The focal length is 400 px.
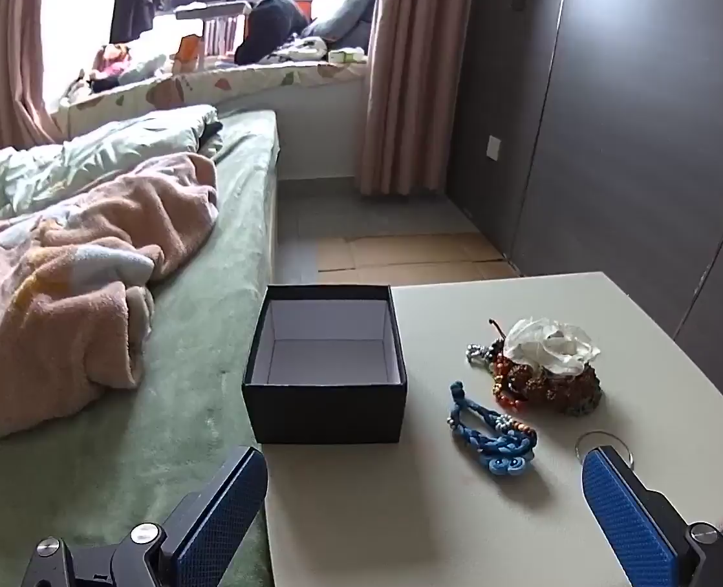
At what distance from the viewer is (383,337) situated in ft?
1.140

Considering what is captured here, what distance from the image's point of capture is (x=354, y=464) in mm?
253

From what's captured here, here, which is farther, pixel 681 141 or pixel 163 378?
pixel 681 141

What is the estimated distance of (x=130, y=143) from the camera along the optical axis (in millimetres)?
744

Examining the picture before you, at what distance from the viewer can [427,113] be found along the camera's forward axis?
164.3 cm

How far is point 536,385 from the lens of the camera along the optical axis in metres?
0.283

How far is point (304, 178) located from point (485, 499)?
5.881 ft

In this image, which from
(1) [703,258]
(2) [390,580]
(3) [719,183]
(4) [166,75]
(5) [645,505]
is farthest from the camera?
(4) [166,75]

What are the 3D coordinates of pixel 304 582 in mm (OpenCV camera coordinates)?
(-39, 160, 181)

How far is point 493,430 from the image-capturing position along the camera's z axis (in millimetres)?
277

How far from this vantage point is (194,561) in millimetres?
64

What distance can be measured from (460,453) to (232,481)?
21.2cm

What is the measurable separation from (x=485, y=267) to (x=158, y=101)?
5.150ft

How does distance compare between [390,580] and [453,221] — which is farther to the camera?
[453,221]

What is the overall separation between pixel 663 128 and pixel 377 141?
1191 millimetres

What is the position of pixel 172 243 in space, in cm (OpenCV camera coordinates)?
(-23.9, -6.7, 46.2)

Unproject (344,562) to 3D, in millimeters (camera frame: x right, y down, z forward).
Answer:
(-15, 154, 193)

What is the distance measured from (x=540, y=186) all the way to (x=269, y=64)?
131.6 centimetres

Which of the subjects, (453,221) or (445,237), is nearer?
(445,237)

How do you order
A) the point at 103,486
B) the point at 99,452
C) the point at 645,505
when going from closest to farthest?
1. the point at 645,505
2. the point at 103,486
3. the point at 99,452

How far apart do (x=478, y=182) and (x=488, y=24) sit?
71.5 centimetres

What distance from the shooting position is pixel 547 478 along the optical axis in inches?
9.32

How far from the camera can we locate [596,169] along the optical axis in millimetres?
887
